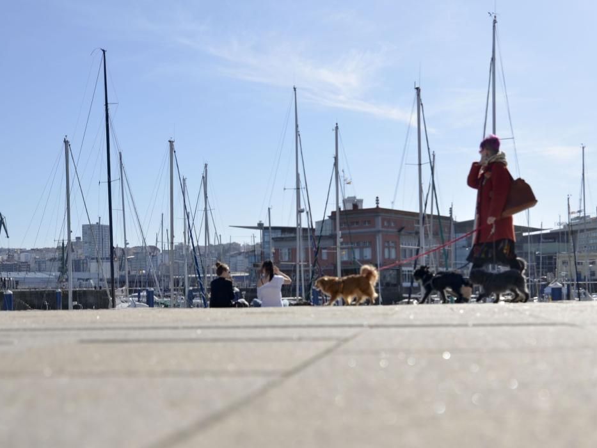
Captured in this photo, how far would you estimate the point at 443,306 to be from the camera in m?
9.13

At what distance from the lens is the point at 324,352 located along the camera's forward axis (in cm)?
423

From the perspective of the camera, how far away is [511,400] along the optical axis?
2.82m

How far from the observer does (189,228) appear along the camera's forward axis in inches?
2182

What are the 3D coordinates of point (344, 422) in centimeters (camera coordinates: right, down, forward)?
(13, 57, 246)

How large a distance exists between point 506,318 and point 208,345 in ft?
8.91

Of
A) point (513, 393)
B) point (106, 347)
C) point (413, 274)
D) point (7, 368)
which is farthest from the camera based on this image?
point (413, 274)

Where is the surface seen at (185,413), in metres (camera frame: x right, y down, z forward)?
(-0.34, 0.58, 2.61)

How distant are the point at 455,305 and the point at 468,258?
2.60 m

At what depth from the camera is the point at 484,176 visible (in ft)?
36.9

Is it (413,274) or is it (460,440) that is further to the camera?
(413,274)

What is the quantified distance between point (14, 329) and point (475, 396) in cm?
438

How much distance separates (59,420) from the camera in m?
2.52

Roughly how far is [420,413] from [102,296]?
146 feet

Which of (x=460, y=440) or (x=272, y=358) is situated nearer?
(x=460, y=440)

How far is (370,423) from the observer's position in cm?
245

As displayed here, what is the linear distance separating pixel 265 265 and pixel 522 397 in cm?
1047

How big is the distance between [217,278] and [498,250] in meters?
4.43

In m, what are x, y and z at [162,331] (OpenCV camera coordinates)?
(-0.93, 0.73, 5.86)

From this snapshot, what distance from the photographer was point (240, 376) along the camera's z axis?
3.40m

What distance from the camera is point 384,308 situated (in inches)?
354

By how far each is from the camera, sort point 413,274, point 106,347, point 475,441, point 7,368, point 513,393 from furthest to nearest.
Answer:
1. point 413,274
2. point 106,347
3. point 7,368
4. point 513,393
5. point 475,441

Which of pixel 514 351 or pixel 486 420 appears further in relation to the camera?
pixel 514 351
